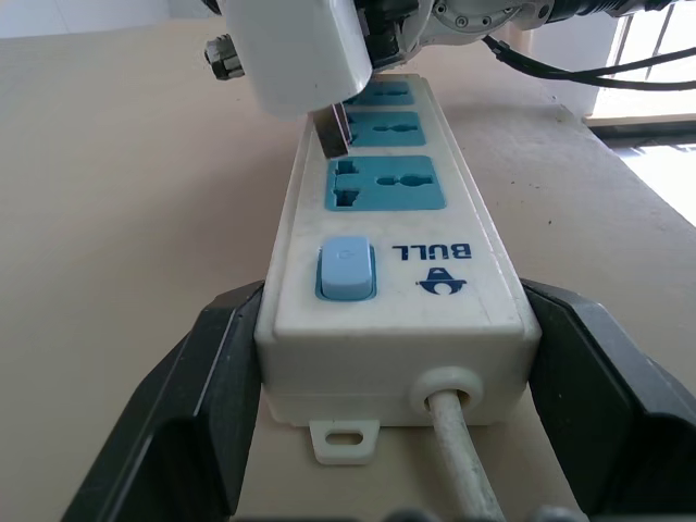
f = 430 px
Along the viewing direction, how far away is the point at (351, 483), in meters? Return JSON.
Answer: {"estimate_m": 0.094}
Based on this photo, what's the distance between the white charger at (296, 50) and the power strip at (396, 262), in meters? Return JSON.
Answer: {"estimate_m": 0.049}
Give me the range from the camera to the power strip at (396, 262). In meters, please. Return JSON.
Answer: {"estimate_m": 0.098}
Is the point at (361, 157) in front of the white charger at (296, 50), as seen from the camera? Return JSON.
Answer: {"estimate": false}
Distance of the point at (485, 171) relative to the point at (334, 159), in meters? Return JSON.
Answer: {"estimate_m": 0.089}
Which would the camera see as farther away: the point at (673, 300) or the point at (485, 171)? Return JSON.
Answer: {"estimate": "point at (485, 171)"}
